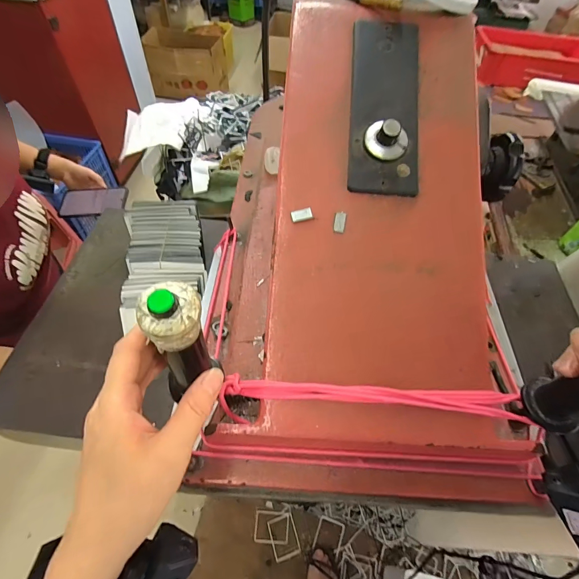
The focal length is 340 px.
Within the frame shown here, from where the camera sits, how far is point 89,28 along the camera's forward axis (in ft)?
5.413

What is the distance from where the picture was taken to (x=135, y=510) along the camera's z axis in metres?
0.197

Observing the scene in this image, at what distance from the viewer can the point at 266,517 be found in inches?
44.12

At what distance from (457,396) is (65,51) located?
203.2 cm

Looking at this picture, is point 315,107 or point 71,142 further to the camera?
point 71,142

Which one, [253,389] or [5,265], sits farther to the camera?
[5,265]

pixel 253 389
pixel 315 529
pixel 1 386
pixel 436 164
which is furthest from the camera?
pixel 315 529

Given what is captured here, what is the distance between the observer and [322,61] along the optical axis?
1.199 ft

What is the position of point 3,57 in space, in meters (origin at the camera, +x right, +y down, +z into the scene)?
(-1.293, -1.048, 1.552)

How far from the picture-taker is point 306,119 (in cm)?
35.5

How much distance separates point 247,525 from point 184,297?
3.809 feet

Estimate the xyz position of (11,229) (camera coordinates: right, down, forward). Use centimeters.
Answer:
(-49.6, -10.6, 61.2)

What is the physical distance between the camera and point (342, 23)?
0.371m

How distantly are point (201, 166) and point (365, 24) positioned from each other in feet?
2.717

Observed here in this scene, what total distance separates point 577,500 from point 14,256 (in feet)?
2.727

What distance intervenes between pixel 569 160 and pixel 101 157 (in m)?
2.084

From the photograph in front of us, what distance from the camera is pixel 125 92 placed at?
197.7 cm

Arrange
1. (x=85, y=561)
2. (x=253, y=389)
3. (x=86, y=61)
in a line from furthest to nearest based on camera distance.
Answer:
(x=86, y=61) → (x=253, y=389) → (x=85, y=561)

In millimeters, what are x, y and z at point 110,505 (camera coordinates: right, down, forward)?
(-101, 122, 194)

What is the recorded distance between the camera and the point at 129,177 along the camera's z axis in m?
2.019

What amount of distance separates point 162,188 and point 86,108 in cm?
83.8

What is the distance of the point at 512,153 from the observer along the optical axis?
37.5 centimetres

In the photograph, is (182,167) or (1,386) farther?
(182,167)
